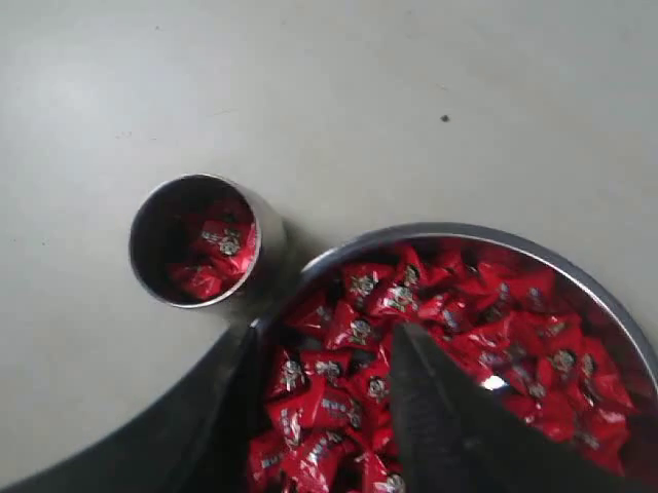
Less than 60 cm between the lens and the spot at pixel (x=286, y=320)?
A: Yes
B: No
A: Yes
Could you tell me how far apart the spot at pixel (x=286, y=320) and the spot at pixel (x=651, y=96) really are?
A: 42.4 cm
B: 25.7 cm
C: 15.6 cm
D: 70.0 cm
B: 25.7 cm
Where along the depth axis is the spot at pixel (x=651, y=96), counting from the camera?
A: 21.6 cm
B: 44.2 cm
C: 15.1 cm
D: 30.9 cm
D: 30.9 cm
What's the distance to the spot at pixel (x=425, y=107) from the camera position?
A: 50.9 cm
B: 32.3 cm
B: 32.3 cm
